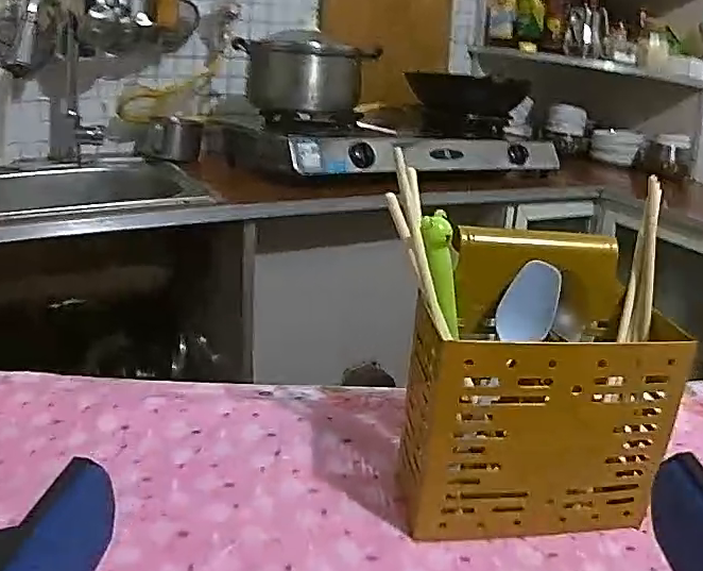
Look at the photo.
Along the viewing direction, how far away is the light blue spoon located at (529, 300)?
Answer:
37.5 centimetres
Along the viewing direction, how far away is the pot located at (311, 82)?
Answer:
128.0 centimetres
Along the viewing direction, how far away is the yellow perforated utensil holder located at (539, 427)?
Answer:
34.0 centimetres
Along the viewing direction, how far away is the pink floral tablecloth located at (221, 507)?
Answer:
37.4 centimetres
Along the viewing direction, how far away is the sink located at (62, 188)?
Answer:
119.3 centimetres
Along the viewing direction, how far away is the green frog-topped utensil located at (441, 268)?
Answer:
37.2 centimetres
